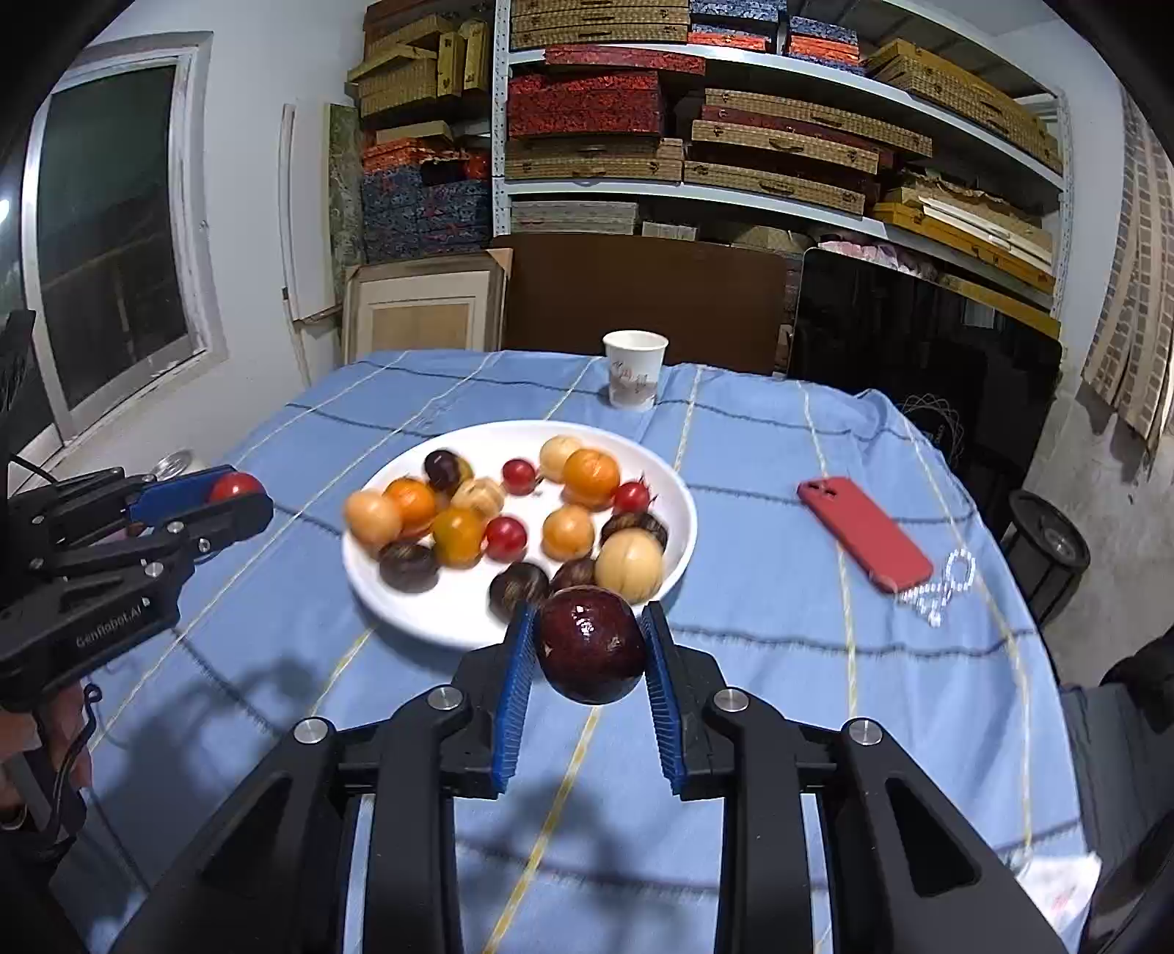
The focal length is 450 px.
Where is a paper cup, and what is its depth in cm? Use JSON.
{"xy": [633, 352], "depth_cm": 47.0}
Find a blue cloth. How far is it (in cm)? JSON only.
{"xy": [629, 866], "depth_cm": 16.0}
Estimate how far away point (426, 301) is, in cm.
129.0
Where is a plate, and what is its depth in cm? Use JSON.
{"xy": [450, 614], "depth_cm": 27.1}
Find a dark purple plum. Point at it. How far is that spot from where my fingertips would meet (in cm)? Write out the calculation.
Where the fingertips would meet: at (593, 625), depth ≈ 12.9 cm
Dark purple plum: at (588, 641), depth ≈ 10.5 cm
Forward = object depth - fingertip depth = 10.5 - 12.9 = -2.4 cm
Right of the fingertips ≈ -0.1 cm
Down from the fingertips ≈ -0.3 cm
Distance = √(forward² + right² + down²) = √((-2.4)² + (-0.1)² + (-0.3)²) = 2.4 cm
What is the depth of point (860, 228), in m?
0.946
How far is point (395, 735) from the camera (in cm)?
6.6
